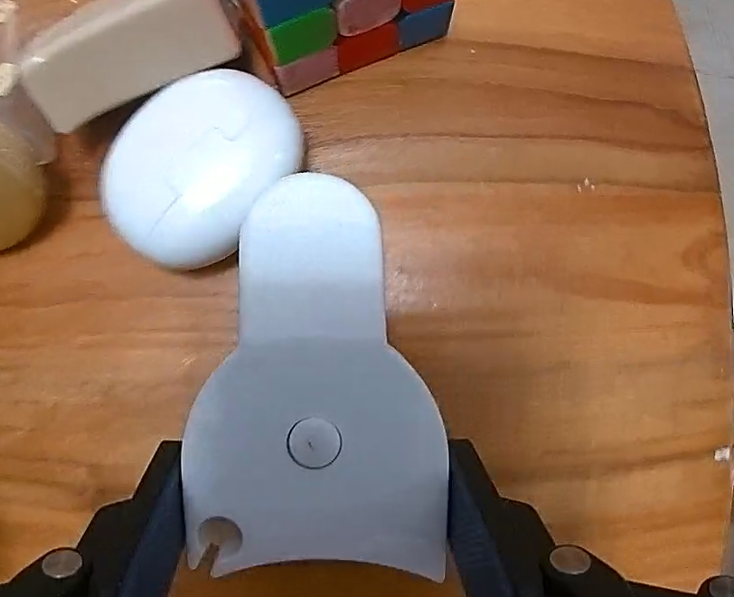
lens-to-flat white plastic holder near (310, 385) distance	10.6 cm
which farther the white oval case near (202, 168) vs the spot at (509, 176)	The spot at (509, 176)
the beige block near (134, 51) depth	12.1 cm
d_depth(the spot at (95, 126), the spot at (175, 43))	2.4 cm
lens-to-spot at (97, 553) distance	7.5 cm
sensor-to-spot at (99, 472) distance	13.6 cm
